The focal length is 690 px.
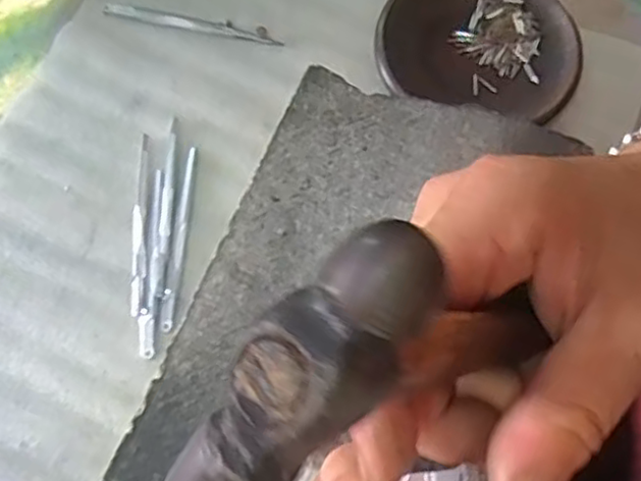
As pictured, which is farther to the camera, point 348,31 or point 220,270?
point 348,31

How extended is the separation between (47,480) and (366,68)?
0.903ft

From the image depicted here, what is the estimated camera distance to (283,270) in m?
0.303

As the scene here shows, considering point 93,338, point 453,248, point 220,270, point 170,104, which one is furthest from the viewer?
point 170,104

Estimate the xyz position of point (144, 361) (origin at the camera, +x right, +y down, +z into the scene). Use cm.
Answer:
(-8.7, 6.0, 33.7)

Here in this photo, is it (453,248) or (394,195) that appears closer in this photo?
(453,248)

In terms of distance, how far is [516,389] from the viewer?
0.184 metres

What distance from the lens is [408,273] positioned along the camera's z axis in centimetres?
10.1

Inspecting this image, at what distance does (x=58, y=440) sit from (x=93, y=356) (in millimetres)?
42

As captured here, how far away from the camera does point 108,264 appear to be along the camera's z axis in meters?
0.353

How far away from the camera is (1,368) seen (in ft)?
1.093

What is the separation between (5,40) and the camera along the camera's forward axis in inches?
15.82

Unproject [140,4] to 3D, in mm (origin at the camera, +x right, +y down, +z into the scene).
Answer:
(-109, -143, 412)

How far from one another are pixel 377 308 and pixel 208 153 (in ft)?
0.963

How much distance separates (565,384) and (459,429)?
1.15 inches

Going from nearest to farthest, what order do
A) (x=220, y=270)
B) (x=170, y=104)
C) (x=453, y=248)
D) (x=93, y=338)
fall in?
(x=453, y=248) < (x=220, y=270) < (x=93, y=338) < (x=170, y=104)

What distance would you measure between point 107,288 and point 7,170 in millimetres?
90

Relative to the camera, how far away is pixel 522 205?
156 millimetres

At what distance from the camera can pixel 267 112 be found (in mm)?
391

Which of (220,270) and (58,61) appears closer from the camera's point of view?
(220,270)

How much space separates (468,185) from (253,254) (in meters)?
0.156

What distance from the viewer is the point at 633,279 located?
0.165 metres

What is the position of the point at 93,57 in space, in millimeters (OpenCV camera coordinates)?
(-132, -107, 395)
